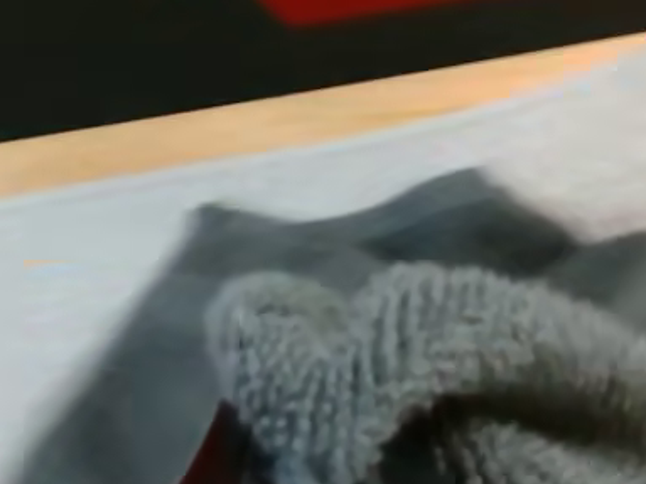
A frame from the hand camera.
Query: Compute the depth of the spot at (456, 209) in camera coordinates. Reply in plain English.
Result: That's 0.423 m.
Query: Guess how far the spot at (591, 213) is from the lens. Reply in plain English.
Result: It's roughly 0.426 m from the lens.
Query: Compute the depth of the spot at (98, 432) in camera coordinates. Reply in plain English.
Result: The depth is 0.420 m.
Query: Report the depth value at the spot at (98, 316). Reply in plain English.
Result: The spot at (98, 316) sits about 0.444 m away.
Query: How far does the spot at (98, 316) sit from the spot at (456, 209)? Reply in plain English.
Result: Looks like 0.160 m.
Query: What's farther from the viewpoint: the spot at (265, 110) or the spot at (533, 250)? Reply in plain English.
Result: The spot at (265, 110) is further.
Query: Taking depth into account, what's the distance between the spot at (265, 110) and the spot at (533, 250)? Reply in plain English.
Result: It comes to 0.144 m.
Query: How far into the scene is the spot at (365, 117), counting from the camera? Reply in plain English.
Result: Roughly 0.468 m.
